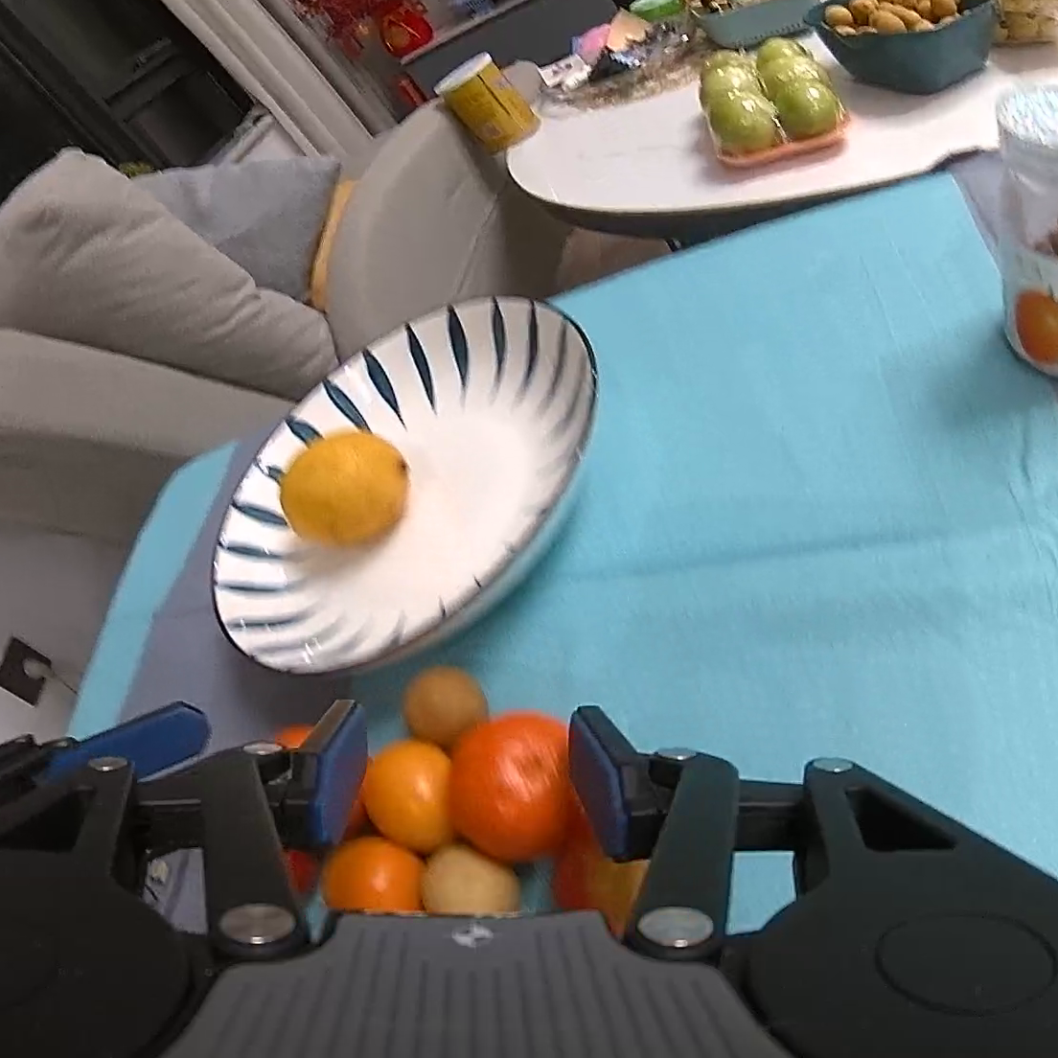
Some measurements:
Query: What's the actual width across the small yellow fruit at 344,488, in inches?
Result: 2.0in
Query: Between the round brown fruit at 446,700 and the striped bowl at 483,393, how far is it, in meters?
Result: 0.150m
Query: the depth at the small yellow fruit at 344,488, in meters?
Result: 0.263m
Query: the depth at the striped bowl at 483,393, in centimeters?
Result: 30.5cm
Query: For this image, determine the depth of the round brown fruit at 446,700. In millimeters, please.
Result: 206mm
